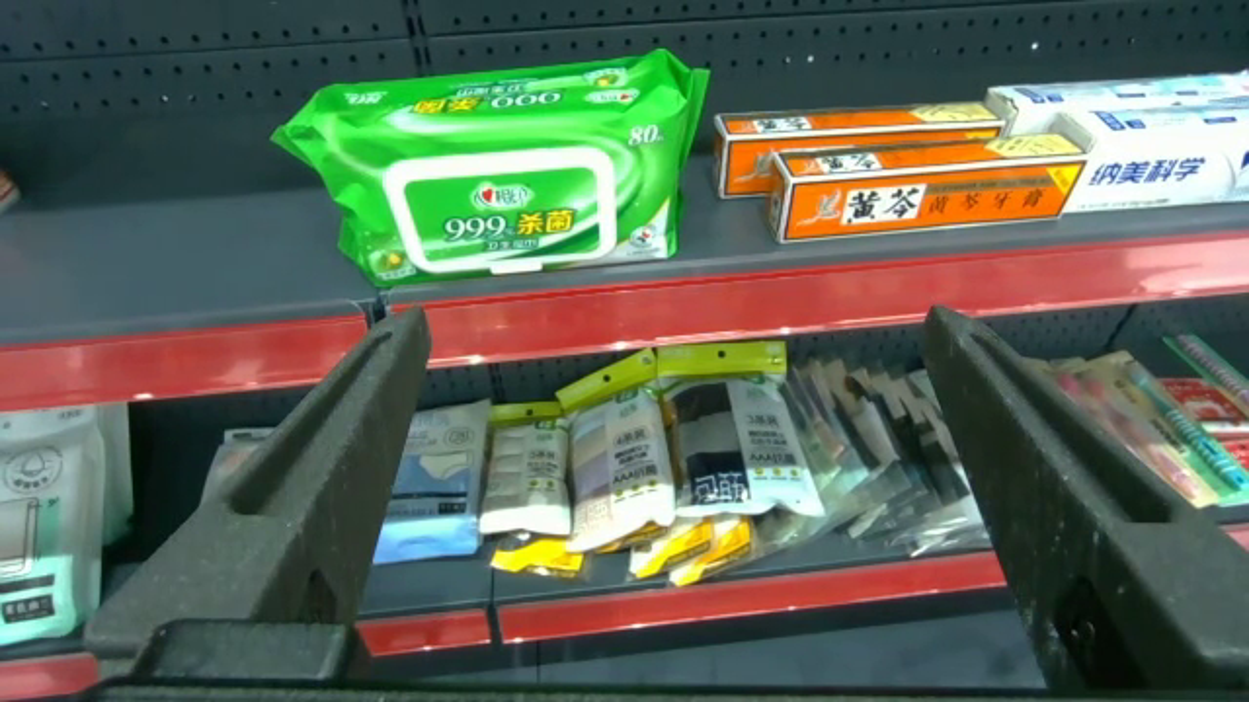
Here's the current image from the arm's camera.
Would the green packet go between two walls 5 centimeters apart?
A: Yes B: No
B
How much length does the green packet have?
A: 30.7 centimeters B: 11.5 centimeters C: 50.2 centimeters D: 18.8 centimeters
D
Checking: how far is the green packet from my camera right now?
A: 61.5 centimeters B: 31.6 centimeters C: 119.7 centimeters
B
